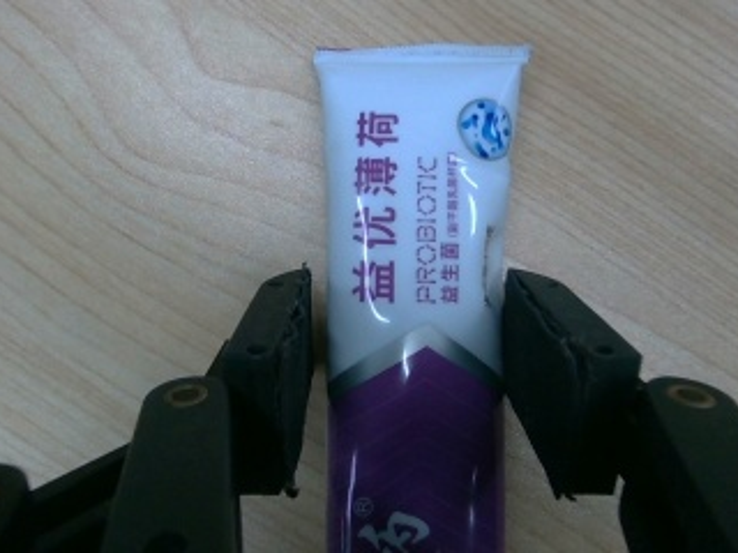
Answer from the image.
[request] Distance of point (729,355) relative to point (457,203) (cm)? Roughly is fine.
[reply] Roughly 7 cm
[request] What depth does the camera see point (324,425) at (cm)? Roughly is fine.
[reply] Roughly 10 cm
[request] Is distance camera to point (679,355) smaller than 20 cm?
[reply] Yep
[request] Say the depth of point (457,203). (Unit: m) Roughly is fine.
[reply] Roughly 0.10 m
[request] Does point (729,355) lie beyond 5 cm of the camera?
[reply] Yep
